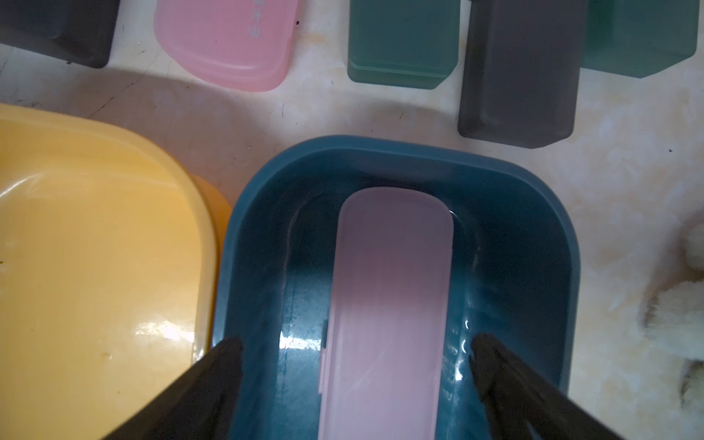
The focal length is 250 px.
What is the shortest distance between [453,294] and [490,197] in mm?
72

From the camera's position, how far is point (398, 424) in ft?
0.528

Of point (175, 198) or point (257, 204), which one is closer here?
point (257, 204)

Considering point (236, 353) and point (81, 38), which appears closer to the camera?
point (236, 353)

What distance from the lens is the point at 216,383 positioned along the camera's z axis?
82 millimetres

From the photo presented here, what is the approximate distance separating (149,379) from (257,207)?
141 mm

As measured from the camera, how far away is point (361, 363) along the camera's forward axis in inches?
6.21

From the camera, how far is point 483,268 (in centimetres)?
17.6

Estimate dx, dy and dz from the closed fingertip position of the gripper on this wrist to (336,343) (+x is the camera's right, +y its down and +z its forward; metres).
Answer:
(-0.015, 0.022, 0.060)

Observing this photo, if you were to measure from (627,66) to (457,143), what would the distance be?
5.64 inches

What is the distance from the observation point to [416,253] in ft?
0.528

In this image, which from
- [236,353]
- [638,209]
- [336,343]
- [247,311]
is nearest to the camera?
[236,353]

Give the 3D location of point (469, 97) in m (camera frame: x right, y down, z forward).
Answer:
(0.081, -0.077, 0.171)

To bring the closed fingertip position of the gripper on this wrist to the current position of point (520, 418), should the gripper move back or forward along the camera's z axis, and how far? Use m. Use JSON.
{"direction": "back", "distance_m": 0.020}

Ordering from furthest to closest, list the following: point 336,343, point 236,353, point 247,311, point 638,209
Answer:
point 638,209
point 336,343
point 247,311
point 236,353

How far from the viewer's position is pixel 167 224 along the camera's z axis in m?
0.158

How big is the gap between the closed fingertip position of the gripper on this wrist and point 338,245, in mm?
73

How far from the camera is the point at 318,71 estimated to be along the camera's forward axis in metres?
0.174

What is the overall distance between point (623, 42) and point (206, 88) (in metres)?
0.289

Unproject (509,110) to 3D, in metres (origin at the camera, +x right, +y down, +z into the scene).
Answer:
(0.105, -0.067, 0.165)

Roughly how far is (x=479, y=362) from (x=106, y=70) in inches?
10.09

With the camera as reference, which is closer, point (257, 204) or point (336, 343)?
point (257, 204)

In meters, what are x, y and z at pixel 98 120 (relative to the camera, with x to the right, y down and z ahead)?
(-0.164, -0.058, 0.158)

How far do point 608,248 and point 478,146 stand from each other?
137 millimetres

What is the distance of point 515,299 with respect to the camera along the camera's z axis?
0.503 feet

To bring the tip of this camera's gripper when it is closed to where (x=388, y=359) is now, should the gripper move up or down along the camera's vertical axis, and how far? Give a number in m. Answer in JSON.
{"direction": "down", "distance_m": 0.034}

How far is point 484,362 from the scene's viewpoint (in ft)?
0.291
